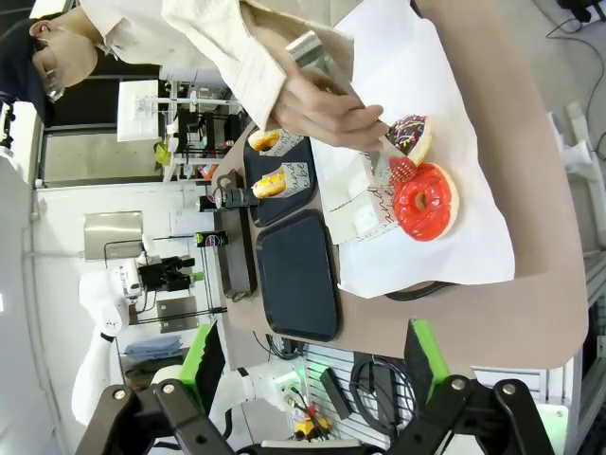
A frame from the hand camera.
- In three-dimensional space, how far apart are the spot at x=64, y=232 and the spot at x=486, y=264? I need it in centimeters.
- ~505.7 centimeters
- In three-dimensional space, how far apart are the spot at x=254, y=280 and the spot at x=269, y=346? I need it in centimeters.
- ~35.7 centimeters
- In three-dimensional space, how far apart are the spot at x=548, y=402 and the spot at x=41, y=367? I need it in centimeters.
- ~490.3 centimeters
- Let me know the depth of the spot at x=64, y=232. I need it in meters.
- ~3.964 meters
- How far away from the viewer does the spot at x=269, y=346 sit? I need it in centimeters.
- ~121.2 centimeters
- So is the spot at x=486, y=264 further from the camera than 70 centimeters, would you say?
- Nope
